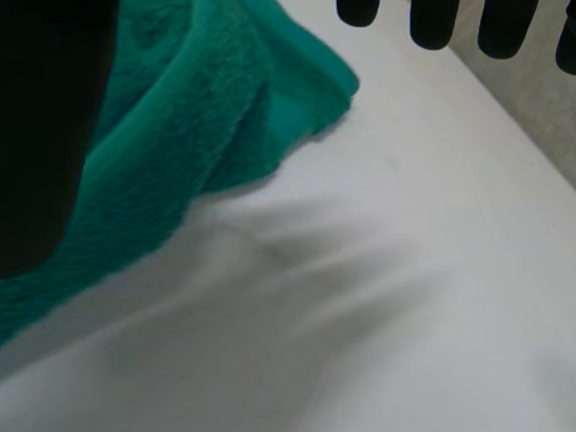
**Question:** what depth is the spot at pixel <414, 210> at
In m, please. No need to be exact. Just the number.
**Answer:** 0.35

**Question:** What is the distance between the spot at pixel <244, 305> and the spot at pixel <330, 334>, measured point to point (m)? No need to be exact. Just the number.
**Answer:** 0.04

**Question:** i need the depth for the spot at pixel <269, 307>
In m, please. No need to be exact. Just the number.
**Answer:** 0.23

**Question:** Taking depth into account, what's the distance between the spot at pixel <41, 376> and the spot at pixel <301, 420> (m)? No need to be exact. Just the number.
**Answer:** 0.09

**Question:** Is the distance from the camera to the spot at pixel <373, 157> greater than the distance to the spot at pixel <301, 420>? (Y/N)
**Answer:** Y.

**Question:** Can you tell how far the spot at pixel <330, 334> is from the camera (m)? No need to be exact. Just the number.
**Answer:** 0.24

**Question:** Which one is closer up, the spot at pixel <41, 376> or the spot at pixel <244, 305>?
**Answer:** spot at pixel <41, 376>

